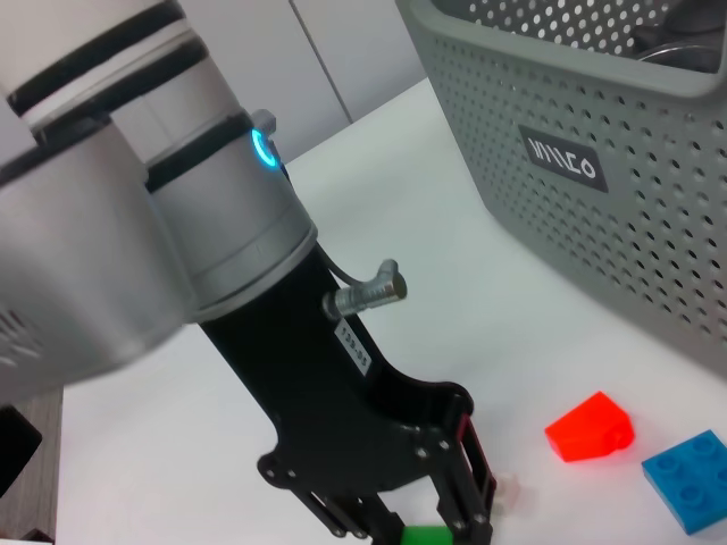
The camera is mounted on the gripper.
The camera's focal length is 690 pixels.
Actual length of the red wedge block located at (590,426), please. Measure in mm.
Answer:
34 millimetres
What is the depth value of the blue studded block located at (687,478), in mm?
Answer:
265 millimetres
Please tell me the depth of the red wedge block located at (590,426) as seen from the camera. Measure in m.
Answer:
0.294 metres
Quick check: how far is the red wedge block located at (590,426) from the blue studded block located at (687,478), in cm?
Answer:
4.2 centimetres
